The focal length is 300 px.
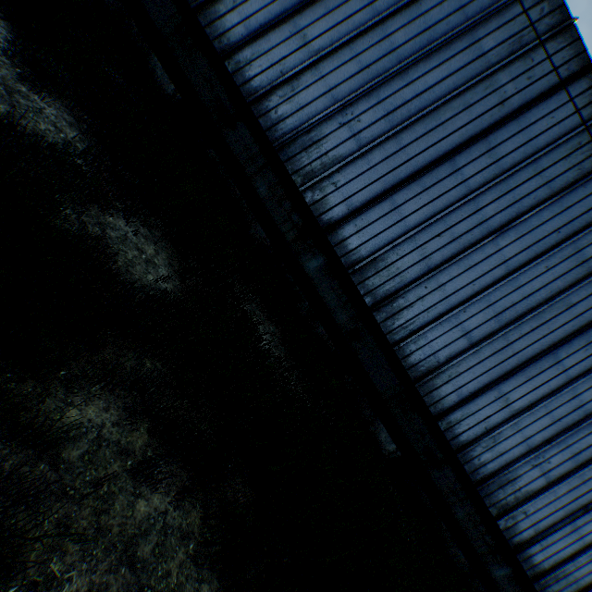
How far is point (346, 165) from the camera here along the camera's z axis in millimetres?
8992

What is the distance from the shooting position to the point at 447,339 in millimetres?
9648

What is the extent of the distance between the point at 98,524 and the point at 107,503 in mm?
141

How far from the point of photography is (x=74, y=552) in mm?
2061

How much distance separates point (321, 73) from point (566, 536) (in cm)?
1764

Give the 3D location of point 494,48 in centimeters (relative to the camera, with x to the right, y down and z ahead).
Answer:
(595, -742, 888)

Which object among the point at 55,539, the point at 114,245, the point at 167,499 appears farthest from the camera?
the point at 114,245

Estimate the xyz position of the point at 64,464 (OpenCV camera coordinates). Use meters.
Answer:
(-1.78, 1.29, 2.27)

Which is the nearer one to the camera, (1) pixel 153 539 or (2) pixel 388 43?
(1) pixel 153 539

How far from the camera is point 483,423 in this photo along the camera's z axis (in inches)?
393

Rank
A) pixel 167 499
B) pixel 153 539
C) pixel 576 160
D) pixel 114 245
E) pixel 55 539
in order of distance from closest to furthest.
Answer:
pixel 55 539 → pixel 153 539 → pixel 167 499 → pixel 114 245 → pixel 576 160

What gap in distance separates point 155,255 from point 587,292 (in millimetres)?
12851

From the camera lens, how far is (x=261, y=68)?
28.3 ft

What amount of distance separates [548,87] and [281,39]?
27.0 ft

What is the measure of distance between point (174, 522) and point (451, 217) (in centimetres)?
999

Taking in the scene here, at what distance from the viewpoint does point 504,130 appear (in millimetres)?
9117

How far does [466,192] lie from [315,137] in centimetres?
499

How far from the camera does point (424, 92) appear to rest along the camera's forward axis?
8.90 m

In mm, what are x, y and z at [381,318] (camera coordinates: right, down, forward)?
(2742, 726, 9484)

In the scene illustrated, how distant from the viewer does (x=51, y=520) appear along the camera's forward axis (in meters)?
2.04

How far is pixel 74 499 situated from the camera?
221 centimetres

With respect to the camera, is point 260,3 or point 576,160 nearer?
point 260,3
